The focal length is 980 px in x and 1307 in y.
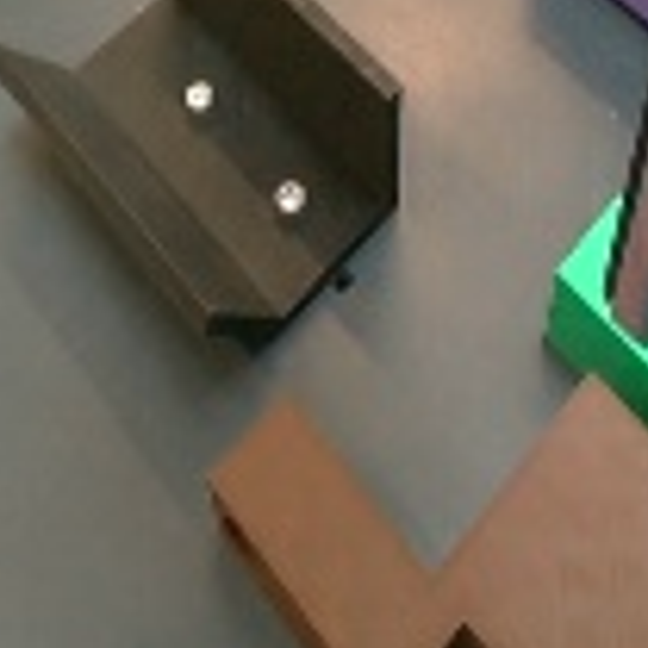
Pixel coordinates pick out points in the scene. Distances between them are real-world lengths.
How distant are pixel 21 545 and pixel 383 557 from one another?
0.117 metres

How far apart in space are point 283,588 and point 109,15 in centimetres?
21.1

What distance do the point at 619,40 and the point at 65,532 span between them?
9.84 inches

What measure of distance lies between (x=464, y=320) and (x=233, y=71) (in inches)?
4.62

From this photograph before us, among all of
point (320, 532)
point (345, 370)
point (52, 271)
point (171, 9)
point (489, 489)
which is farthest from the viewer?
point (171, 9)

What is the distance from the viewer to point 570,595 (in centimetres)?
26.0

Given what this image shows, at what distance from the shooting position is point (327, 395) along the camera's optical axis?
1.060 ft

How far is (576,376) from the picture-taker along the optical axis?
1.055 feet

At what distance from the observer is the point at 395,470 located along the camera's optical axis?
1.021 feet

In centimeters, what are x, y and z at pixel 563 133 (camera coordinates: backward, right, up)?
(-36.3, 9.1, 5.4)

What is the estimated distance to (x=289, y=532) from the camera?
10.68 inches

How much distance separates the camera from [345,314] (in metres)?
0.336

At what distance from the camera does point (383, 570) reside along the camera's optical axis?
26.6 cm

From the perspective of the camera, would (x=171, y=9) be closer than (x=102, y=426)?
No

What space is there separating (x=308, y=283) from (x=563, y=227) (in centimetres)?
9.4

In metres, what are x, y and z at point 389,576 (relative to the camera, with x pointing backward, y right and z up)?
(-0.265, 0.018, -0.051)

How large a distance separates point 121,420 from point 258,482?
67mm

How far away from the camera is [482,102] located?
0.371 m

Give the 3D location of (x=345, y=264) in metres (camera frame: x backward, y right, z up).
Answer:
(-0.344, 0.008, 0.016)

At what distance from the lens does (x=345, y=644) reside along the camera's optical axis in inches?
10.17

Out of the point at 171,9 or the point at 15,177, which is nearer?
the point at 15,177

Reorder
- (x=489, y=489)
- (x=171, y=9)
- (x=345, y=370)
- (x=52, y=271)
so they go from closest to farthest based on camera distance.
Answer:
(x=489, y=489) → (x=345, y=370) → (x=52, y=271) → (x=171, y=9)
